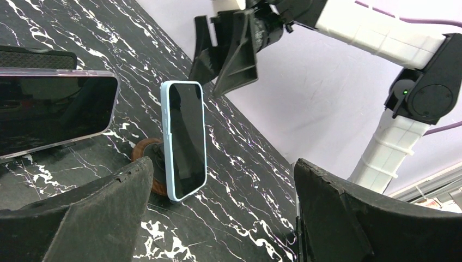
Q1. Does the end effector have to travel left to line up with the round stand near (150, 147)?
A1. yes

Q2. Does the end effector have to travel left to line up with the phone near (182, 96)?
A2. yes

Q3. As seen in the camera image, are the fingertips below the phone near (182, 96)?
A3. yes

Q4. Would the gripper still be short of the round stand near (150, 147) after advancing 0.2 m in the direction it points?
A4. no

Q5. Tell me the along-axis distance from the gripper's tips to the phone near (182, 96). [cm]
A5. roughly 14.0 cm

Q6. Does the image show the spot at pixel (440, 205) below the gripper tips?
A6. yes

